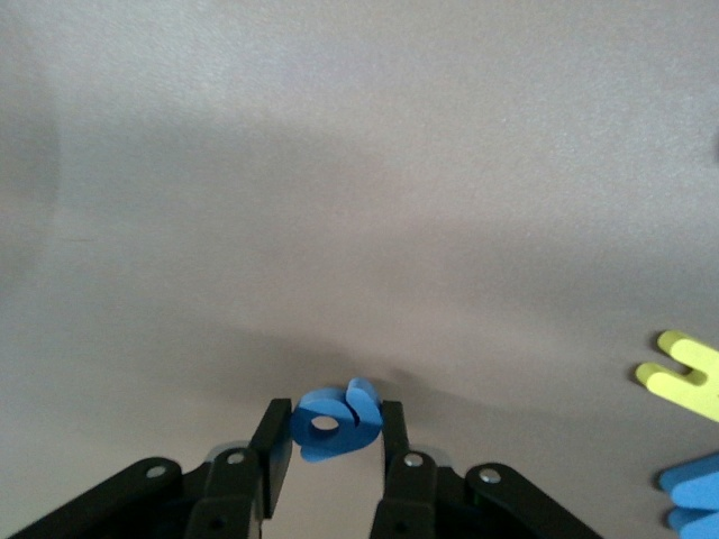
Of the surface at (x=563, y=126) and the surface at (x=466, y=348), the more remote from the camera is the surface at (x=466, y=348).
In camera coordinates, the surface at (x=42, y=108) has a depth of 6.5 inches.
From the lens, the surface at (x=535, y=512) is about 3.8 inches away.
In terms of distance to the camera, between the surface at (x=510, y=288) and the surface at (x=60, y=282) the larger belongs to the surface at (x=60, y=282).
